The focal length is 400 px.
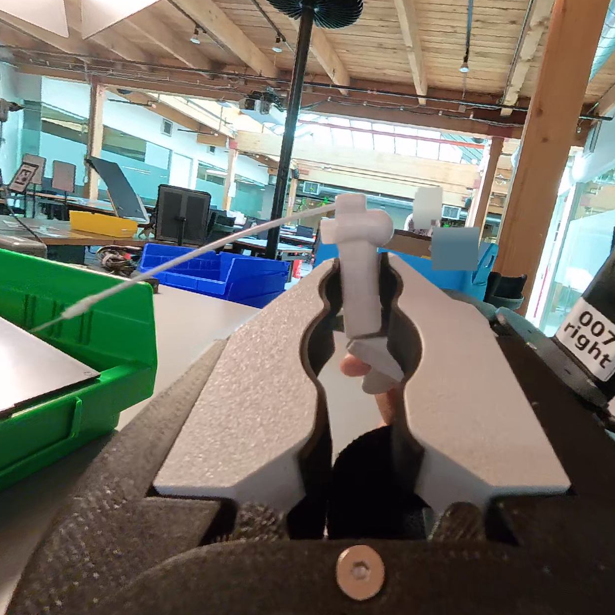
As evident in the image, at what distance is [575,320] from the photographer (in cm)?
21.0

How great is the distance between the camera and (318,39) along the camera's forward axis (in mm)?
4602

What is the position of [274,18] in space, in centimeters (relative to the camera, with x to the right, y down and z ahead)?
(-31.9, -336.2, 469.4)

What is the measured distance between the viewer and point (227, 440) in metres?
0.074

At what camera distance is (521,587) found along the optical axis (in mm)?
46

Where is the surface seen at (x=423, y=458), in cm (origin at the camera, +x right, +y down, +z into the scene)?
(2.1, 2.6, 6.7)

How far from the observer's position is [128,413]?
323 mm

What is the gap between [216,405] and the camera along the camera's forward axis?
82mm

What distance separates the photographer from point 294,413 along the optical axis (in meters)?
0.077

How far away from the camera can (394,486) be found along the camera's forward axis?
11.2 centimetres

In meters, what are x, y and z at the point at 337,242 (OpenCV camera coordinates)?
(0.011, -0.021, 0.129)

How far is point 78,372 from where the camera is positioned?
0.250 meters
